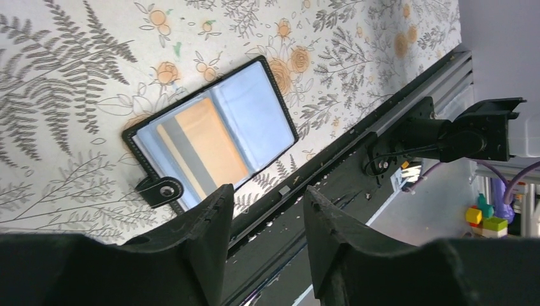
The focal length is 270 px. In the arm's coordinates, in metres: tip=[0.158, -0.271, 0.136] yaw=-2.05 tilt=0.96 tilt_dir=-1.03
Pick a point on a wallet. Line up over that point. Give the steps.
Wallet: pixel (205, 143)
Going straight down, the gripper lands at: (190, 166)
Error right in the picture ≈ 0.015 m
Error up in the picture ≈ 0.019 m
Picture right, in the arm's axes = (cos(yaw), sin(yaw)) = (cos(-2.05), sin(-2.05)) = (-0.461, -0.887)
Picture up, in the arm's axes = (-sin(yaw), cos(yaw)) = (0.887, -0.461)
Move = error right × picture right + error up × picture up = 0.015 × (-0.461, -0.887) + 0.019 × (0.887, -0.461) = (0.010, -0.022) m
New position = tip + move = (0.158, -0.271) + (0.010, -0.022) = (0.168, -0.293) m
Length of the move = √(0.010² + (-0.022)²) = 0.024 m
Lined up to begin with (within 0.02 m)? 0.024 ≥ 0.02, so no
